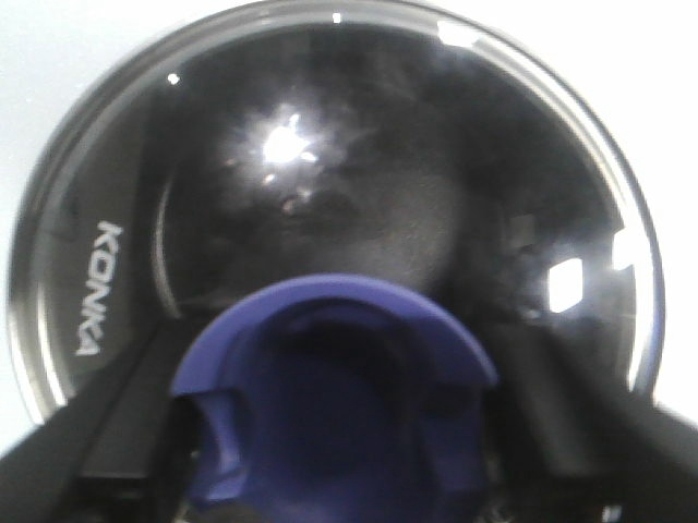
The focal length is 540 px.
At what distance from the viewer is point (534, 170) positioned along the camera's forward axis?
18.6 cm

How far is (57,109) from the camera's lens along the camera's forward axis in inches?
8.52

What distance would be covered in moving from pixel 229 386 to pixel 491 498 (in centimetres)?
4.6

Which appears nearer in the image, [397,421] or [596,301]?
[397,421]

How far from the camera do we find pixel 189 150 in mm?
194

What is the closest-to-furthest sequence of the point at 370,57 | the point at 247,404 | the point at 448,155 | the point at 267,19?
1. the point at 247,404
2. the point at 267,19
3. the point at 370,57
4. the point at 448,155

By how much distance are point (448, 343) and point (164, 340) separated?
2.04 inches

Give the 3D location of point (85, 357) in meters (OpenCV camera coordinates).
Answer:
(-0.080, 0.036, 0.164)

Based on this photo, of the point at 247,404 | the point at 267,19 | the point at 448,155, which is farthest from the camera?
the point at 448,155

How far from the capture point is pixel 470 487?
87 mm

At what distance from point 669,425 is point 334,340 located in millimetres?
54

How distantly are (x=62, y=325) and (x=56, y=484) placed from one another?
0.324 feet

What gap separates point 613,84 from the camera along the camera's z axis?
0.21m

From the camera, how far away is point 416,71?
0.600ft

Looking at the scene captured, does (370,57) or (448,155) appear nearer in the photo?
(370,57)

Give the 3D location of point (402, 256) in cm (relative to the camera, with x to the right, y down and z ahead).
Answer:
(2.2, 0.7, 21.6)

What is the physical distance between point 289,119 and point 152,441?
0.465ft

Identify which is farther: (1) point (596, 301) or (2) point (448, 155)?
(2) point (448, 155)

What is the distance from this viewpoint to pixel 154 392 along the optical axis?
0.09 m

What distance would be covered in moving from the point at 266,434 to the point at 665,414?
0.06m

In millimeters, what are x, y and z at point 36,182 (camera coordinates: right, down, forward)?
(-77, -14, 134)

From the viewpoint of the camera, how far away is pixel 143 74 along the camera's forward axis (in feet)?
0.45

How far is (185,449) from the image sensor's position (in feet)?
0.29
